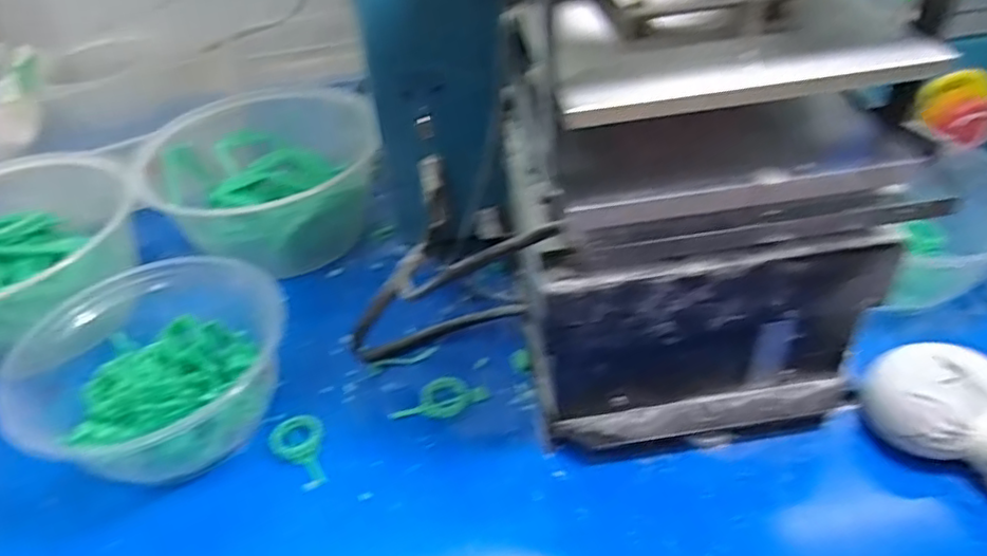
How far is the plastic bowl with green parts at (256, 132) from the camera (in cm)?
49.7
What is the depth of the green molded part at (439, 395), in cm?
36.6
